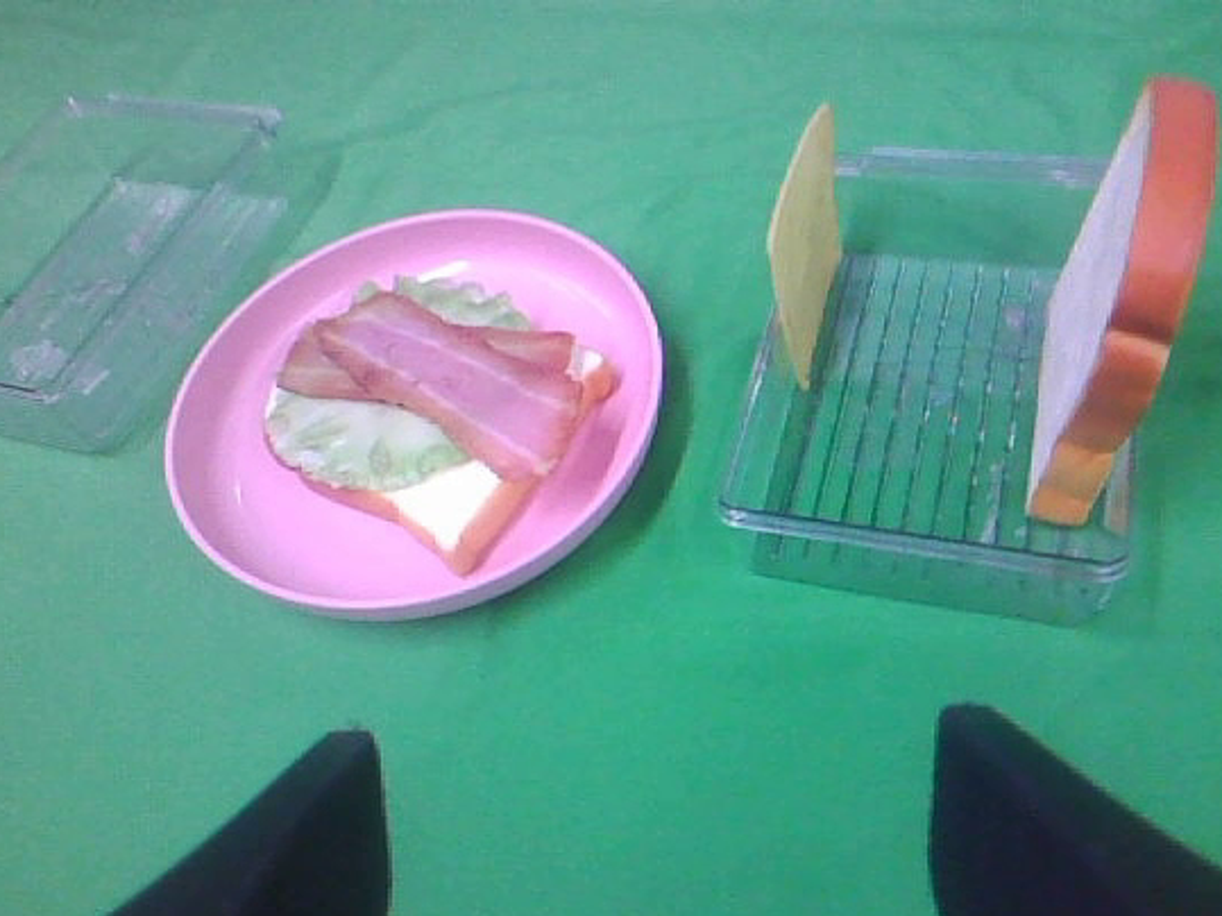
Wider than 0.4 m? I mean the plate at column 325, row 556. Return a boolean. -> false
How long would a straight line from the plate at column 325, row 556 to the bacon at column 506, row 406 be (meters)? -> That's roughly 0.093 m.
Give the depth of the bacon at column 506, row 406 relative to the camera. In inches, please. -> Looks like 17.4 in.
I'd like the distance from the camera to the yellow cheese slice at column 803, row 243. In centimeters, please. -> 44.7 cm or so.
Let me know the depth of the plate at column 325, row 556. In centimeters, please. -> 44.9 cm, roughly.
